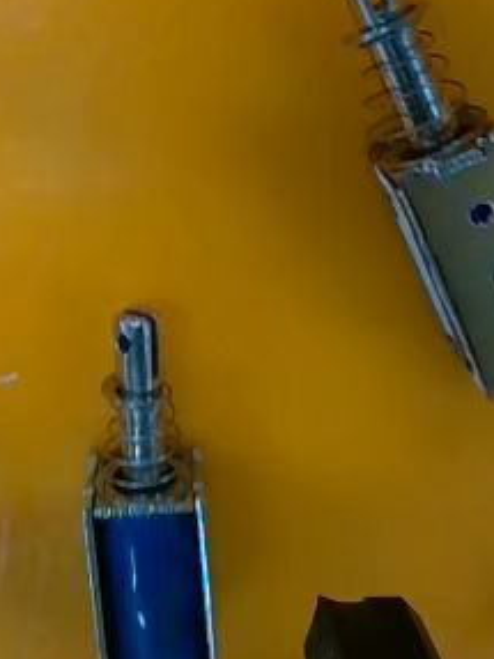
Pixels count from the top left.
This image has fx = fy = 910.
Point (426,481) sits 13.2cm from the camera.
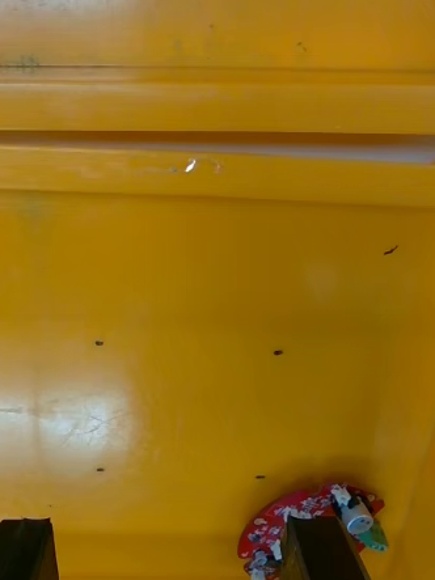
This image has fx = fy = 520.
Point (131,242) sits 24.6cm from the camera.
